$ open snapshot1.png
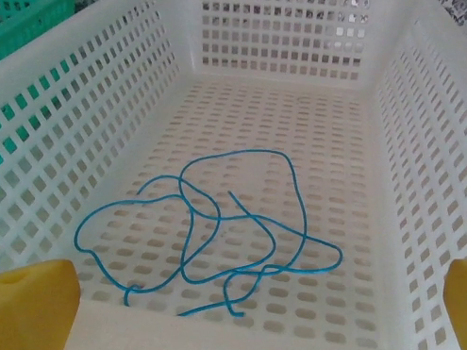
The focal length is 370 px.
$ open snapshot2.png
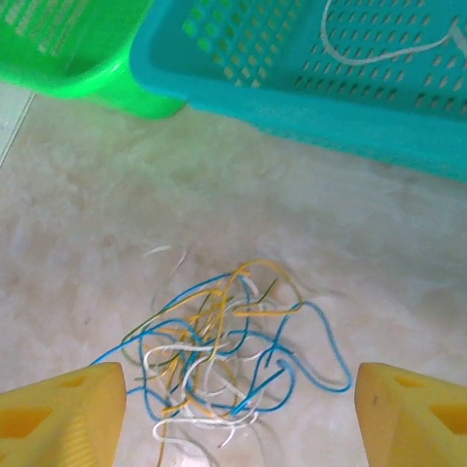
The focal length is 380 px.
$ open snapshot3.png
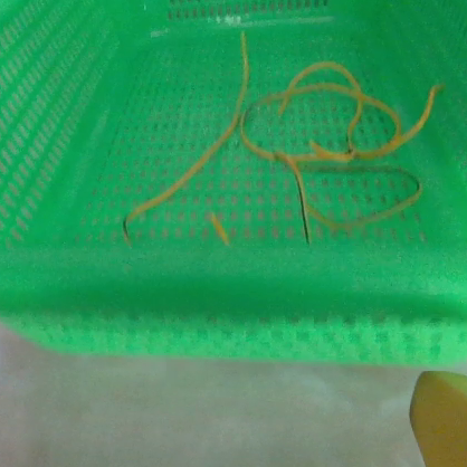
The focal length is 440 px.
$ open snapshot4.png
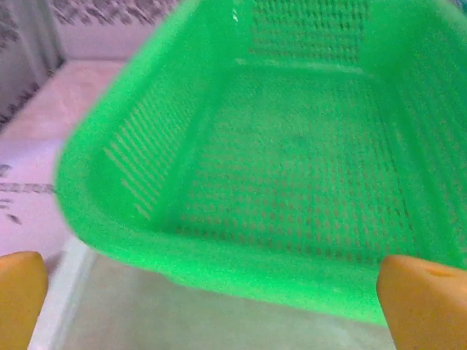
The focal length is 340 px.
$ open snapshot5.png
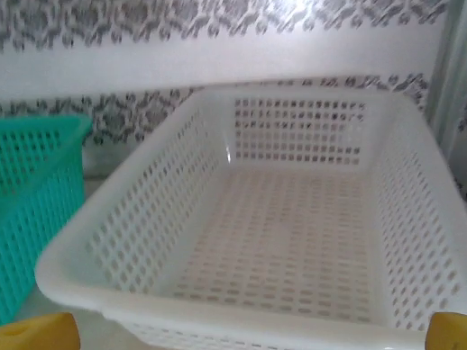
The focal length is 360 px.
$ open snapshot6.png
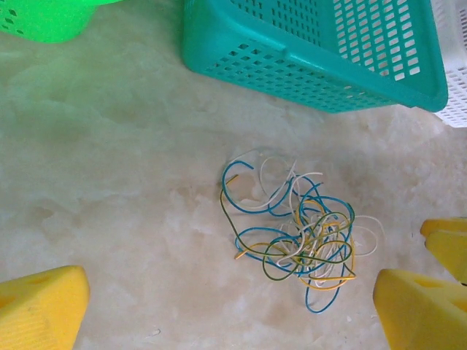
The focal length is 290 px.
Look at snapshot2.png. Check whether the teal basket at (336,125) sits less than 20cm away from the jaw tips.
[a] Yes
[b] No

a

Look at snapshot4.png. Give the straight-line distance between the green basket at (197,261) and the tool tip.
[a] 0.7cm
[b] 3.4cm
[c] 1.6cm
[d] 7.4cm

b

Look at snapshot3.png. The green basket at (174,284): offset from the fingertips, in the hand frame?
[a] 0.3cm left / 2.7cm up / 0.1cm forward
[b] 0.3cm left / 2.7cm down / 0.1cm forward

a

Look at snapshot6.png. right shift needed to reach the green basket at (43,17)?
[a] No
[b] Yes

a

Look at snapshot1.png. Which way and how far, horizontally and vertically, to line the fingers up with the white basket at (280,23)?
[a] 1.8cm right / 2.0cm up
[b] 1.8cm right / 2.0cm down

a

